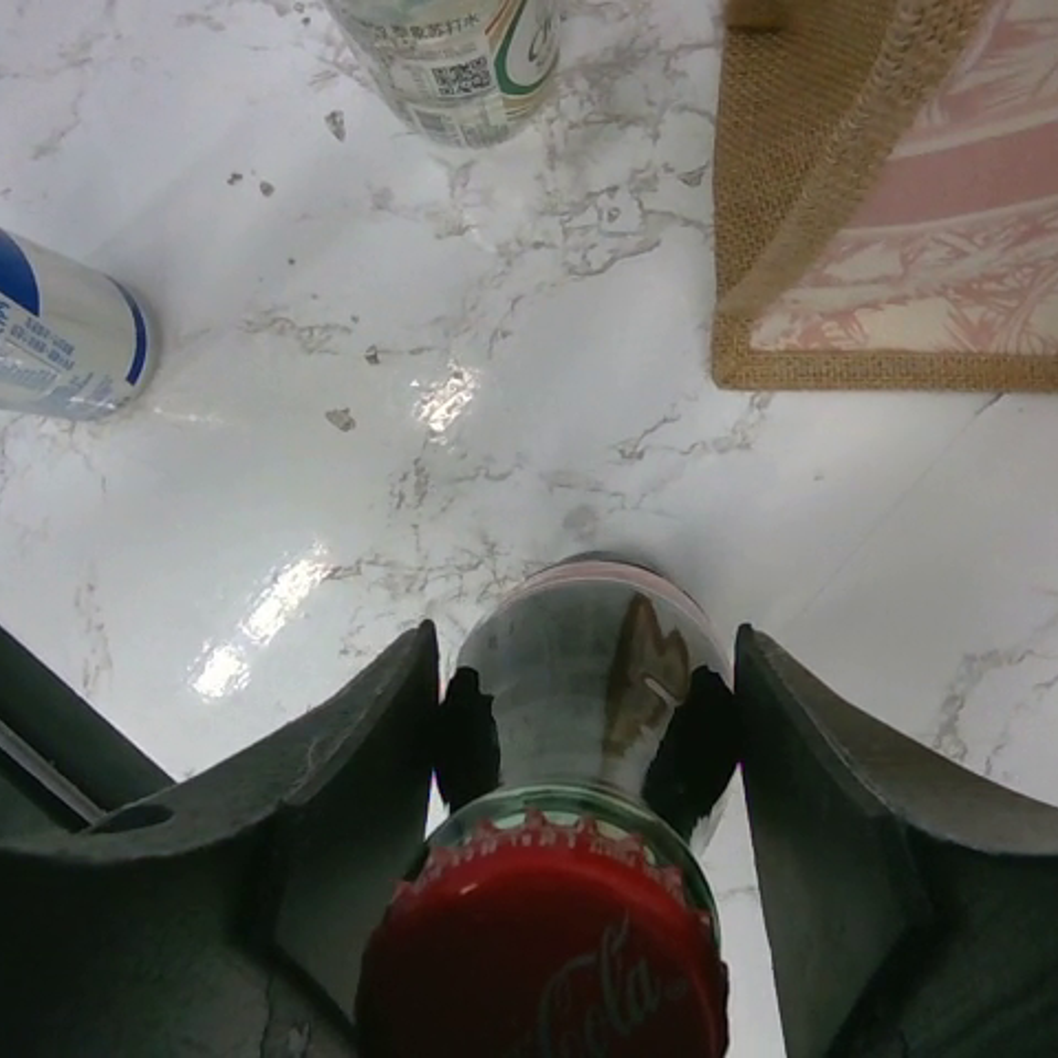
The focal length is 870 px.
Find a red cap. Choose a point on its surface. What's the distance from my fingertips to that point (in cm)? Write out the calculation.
Where the fingertips would meet: pixel (589, 651), depth ≈ 14.9 cm
Red cap: pixel (538, 937), depth ≈ 6.9 cm
Ahead = object depth - fingertip depth = 6.9 - 14.9 = -8.0 cm
Right of the fingertips ≈ -0.3 cm
Down from the fingertips ≈ 1.2 cm
Distance = √(ahead² + right² + down²) = √((-8.0)² + (-0.3)² + 1.2²) = 8.1 cm
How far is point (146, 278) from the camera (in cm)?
30.6
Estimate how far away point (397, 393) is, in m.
0.305
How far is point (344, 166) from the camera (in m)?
0.304
